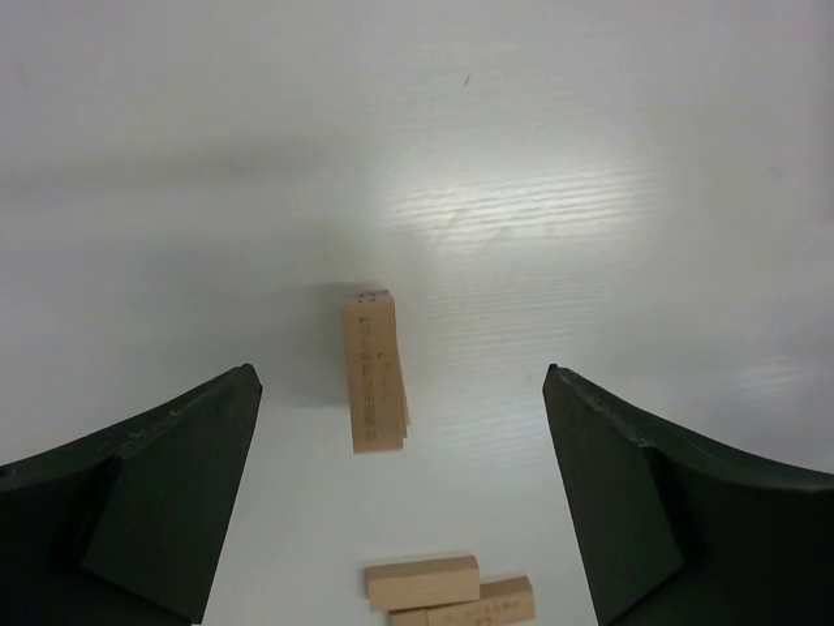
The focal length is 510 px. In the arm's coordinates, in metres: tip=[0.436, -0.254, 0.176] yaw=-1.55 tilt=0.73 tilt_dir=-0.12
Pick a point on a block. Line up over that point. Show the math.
Block: pixel (441, 581)
Going straight down, the gripper lands at: (380, 323)
Error right in the picture: about 0.040 m
Error up in the picture: about -0.185 m
Picture right, in the arm's axes = (cos(yaw), sin(yaw)) = (cos(-1.55), sin(-1.55)) = (0.021, -1.000)
Picture up, in the arm's axes = (-sin(yaw), cos(yaw)) = (1.000, 0.021)
Move = error right * picture right + error up * picture up = 0.040 * (0.021, -1.000) + (-0.185) * (1.000, 0.021) = (-0.184, -0.044) m
Target = tip + move = (0.436, -0.254) + (-0.184, -0.044) = (0.252, -0.298) m
Distance to move = sqrt((-0.184)^2 + (-0.044)^2) = 0.189 m
Lined up before the move (within 0.02 m)? 0.189 >= 0.02, so no
